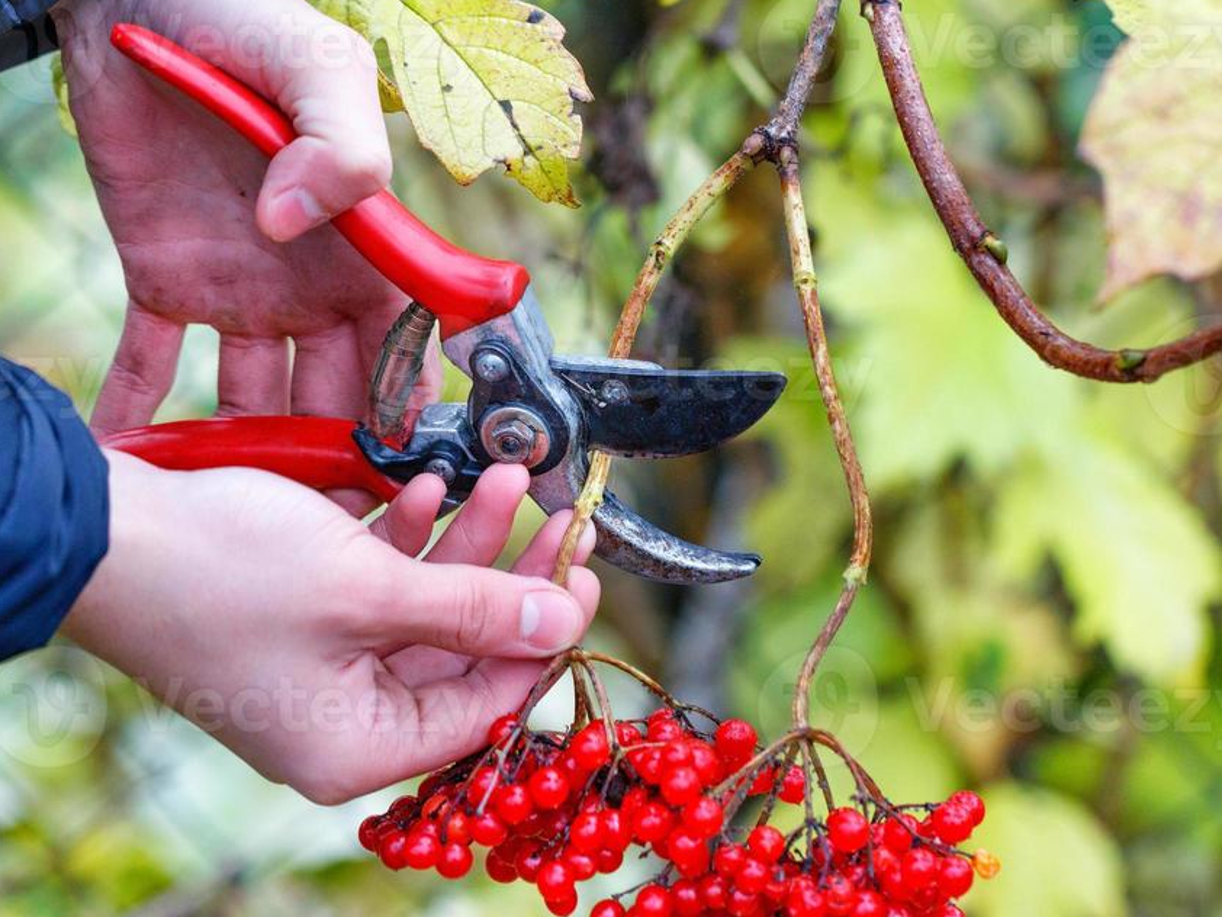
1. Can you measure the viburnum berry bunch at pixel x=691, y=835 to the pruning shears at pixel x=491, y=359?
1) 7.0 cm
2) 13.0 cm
2)
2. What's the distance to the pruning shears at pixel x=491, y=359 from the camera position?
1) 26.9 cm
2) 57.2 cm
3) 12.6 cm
2)
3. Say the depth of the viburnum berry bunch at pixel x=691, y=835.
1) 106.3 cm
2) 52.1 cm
2)
